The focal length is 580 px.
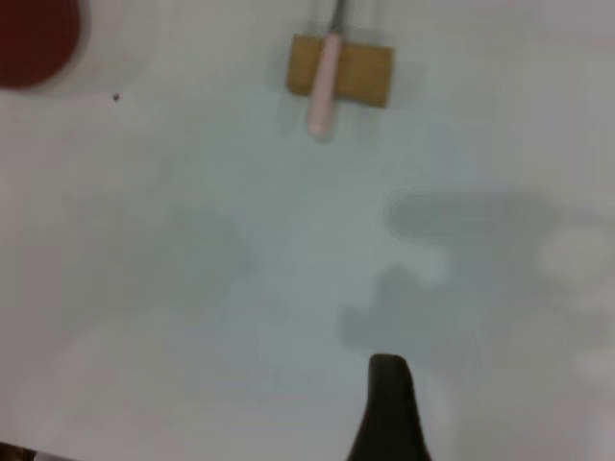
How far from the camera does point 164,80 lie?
388 mm

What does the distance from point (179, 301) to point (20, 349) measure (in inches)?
4.42

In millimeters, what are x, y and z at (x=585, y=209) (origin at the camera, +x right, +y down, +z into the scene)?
(172, -16, 358)

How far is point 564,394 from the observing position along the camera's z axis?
0.357 m

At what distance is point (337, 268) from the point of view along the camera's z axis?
372mm

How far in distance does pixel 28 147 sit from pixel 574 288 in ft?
1.187

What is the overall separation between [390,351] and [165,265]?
0.155 metres

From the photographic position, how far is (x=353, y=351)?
0.370m

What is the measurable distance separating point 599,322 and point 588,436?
0.069m

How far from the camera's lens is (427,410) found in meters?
0.365

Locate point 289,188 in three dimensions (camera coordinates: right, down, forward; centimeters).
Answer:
(-0.8, -3.0, 37.7)

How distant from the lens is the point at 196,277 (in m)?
0.382

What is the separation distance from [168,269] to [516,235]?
221 mm

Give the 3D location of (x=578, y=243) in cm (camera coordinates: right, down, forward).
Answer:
(16.7, 0.5, 35.8)

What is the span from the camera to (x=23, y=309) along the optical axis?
1.289 ft

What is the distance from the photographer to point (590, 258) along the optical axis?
1.171 feet

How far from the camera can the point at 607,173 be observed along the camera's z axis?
0.357 m

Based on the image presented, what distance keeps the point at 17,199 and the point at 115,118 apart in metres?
0.086
